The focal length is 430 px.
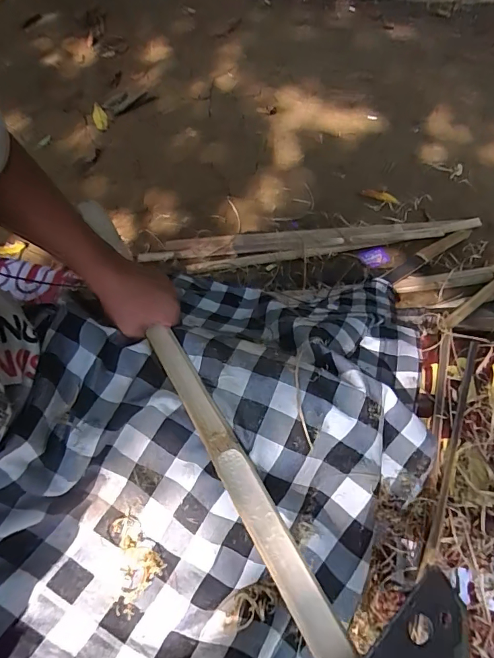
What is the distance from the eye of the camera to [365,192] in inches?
51.44

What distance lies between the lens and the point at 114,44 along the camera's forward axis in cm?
196.5

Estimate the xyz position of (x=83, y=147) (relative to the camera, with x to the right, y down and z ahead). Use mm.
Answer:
(-588, -656, 1531)

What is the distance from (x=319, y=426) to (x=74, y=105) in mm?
1797

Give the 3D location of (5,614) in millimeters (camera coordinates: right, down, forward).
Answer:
(-207, 244, 363)

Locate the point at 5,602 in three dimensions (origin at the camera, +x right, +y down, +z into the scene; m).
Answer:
(-0.209, 0.237, 0.368)

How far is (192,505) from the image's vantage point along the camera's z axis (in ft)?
1.356

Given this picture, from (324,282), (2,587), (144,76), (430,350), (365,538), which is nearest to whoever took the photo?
(2,587)

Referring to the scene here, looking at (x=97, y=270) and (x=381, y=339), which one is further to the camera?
(x=381, y=339)

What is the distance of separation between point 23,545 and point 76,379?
0.161 m

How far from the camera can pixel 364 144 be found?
1.416 meters

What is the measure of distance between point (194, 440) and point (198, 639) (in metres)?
0.185

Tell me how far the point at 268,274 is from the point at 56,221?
833 mm

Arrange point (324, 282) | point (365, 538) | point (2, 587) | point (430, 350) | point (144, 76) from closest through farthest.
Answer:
point (2, 587), point (365, 538), point (430, 350), point (324, 282), point (144, 76)

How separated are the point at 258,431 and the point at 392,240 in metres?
0.991

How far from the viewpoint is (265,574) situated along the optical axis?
1.447 ft

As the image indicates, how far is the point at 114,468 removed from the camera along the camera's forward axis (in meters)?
0.437

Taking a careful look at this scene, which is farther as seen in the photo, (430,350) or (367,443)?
(430,350)

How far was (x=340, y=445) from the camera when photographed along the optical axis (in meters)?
0.437

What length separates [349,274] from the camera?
3.953 feet

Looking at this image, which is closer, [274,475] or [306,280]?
[274,475]

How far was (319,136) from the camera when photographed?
4.738ft

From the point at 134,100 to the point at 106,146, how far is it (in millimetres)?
214
